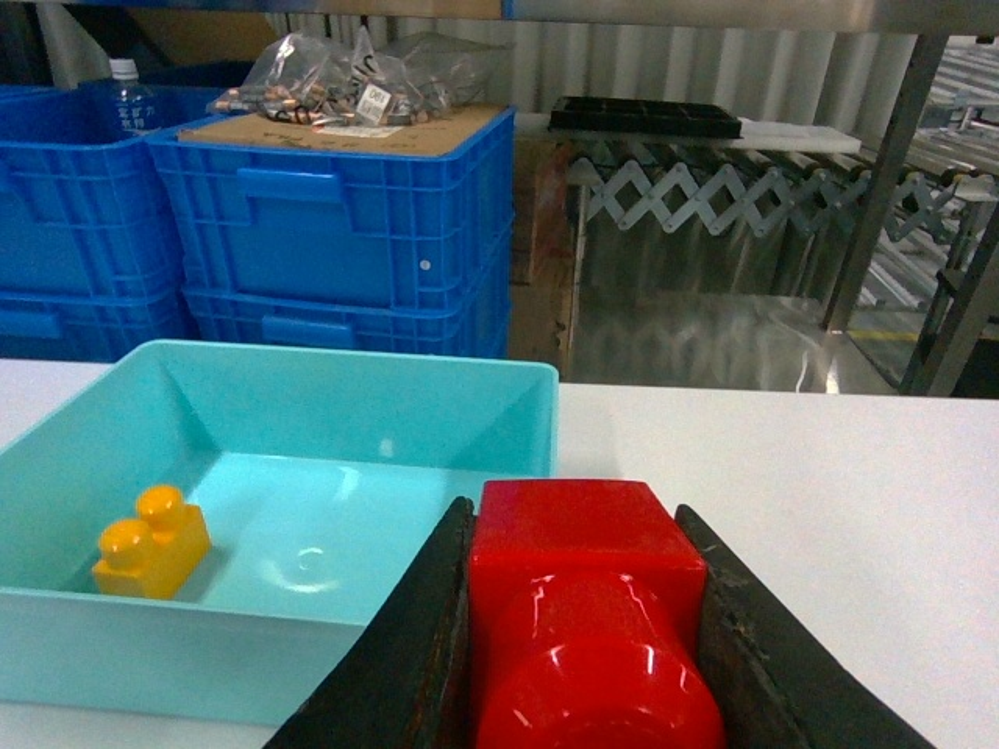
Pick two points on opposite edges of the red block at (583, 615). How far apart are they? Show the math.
Physical size ~ 2.8 cm
Edges: (471, 618), (697, 612)
Size in the image = sqrt((697 - 471)**2 + (618 - 612)**2) = 226 px
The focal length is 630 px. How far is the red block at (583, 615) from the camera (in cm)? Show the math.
Distance from the camera = focal length * physical size / size in the image = 630 * 2.8 / 226 = 7.8 cm
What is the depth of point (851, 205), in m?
1.468
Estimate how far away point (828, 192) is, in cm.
144.0
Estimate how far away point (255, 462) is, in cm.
50.7
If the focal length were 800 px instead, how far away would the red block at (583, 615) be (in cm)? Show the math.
Distance from the camera = focal length * physical size / size in the image = 800 * 2.8 / 226 = 9.9 cm
